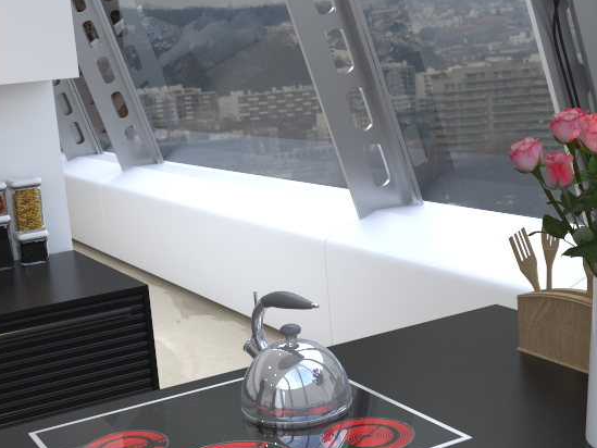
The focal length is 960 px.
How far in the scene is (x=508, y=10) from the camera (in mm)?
3695

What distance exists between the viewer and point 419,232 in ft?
14.2

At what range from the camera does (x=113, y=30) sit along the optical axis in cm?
742

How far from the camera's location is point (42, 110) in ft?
11.9

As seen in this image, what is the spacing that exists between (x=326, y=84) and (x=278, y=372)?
2.90 meters

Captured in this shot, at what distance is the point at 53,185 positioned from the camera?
369cm

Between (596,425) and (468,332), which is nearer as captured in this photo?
(596,425)

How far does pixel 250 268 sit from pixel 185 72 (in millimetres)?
1797

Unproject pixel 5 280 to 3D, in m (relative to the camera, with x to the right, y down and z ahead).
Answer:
(-1.01, 0.19, 3.30)

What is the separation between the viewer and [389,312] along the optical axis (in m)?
4.27

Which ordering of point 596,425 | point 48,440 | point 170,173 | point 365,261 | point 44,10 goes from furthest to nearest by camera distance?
point 170,173, point 365,261, point 44,10, point 48,440, point 596,425

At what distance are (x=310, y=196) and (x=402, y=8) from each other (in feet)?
4.85

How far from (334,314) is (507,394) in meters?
2.83

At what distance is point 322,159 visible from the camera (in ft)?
18.0

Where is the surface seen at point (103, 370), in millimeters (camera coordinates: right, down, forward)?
(-613, 460, 3021)

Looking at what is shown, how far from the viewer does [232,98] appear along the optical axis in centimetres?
614

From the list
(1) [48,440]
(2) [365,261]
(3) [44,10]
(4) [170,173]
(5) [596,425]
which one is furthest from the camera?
(4) [170,173]

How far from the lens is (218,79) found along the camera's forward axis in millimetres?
6198

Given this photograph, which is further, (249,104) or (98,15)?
(98,15)

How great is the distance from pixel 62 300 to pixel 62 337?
0.38 feet

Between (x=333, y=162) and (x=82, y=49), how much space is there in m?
2.99

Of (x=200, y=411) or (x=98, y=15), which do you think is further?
(x=98, y=15)

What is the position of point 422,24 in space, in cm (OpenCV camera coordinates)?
(53, -86, 417)
